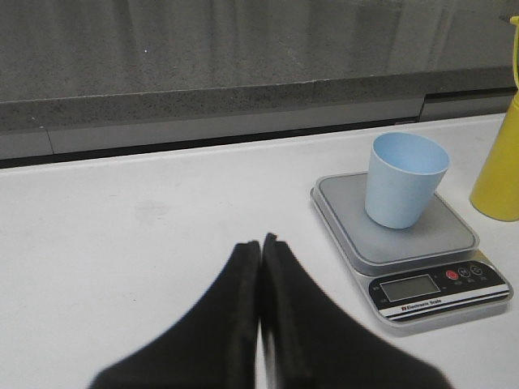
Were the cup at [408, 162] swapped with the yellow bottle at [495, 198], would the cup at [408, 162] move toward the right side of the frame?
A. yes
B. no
A
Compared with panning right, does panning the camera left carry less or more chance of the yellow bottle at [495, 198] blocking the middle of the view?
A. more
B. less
B
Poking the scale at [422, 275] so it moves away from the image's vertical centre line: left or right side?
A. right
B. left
B
